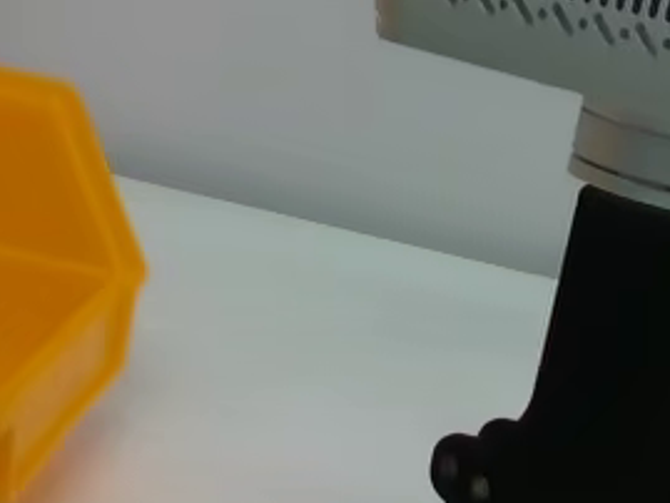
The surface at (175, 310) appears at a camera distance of 25.9 inches.
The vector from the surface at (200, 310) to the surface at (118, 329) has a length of 6.1 inches.
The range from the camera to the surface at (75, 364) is 18.5 inches.
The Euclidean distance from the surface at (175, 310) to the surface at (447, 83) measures 8.8 inches.
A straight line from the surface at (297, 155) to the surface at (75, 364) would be 14.7 inches long.
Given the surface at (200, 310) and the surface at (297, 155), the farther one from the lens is the surface at (297, 155).
